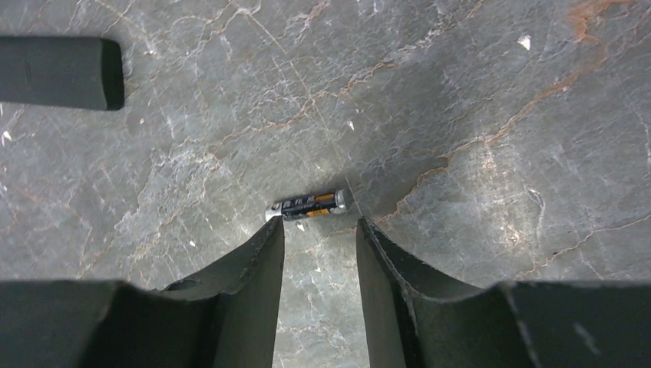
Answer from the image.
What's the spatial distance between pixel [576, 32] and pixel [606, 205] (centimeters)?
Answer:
The estimated distance from pixel [606, 205] to pixel [576, 32] is 6.5 cm.
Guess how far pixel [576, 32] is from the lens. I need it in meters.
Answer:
Pixel [576, 32] sits 0.116 m from the camera.
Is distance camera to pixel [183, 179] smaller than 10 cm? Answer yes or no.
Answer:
no
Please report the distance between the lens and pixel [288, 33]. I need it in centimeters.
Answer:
Seen from the camera, pixel [288, 33] lies at a depth of 14.9 cm.
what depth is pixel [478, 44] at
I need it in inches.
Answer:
Measured from the camera, pixel [478, 44] is 5.0 in away.
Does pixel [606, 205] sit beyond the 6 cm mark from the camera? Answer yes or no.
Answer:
yes
